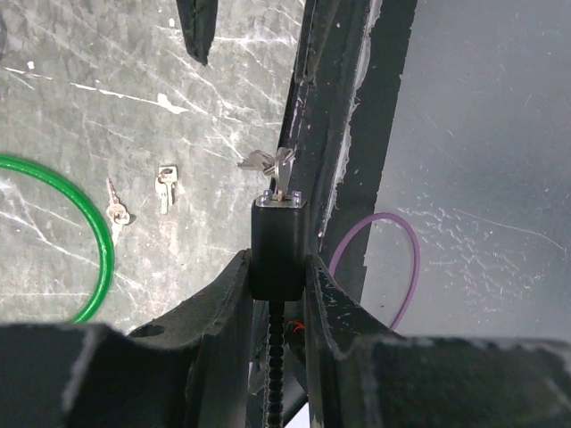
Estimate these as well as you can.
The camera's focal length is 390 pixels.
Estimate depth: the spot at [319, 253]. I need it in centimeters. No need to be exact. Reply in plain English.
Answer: From the viewpoint of this photo, the spot at [319, 253] is 45 cm away.
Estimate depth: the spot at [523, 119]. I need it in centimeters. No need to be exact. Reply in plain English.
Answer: From the viewpoint of this photo, the spot at [523, 119] is 48 cm away.
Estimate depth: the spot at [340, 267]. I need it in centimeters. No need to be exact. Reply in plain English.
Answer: From the viewpoint of this photo, the spot at [340, 267] is 46 cm away.
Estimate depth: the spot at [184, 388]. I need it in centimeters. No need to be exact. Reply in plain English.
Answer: From the viewpoint of this photo, the spot at [184, 388] is 6 cm away.
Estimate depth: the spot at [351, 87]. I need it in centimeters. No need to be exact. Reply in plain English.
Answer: From the viewpoint of this photo, the spot at [351, 87] is 44 cm away.
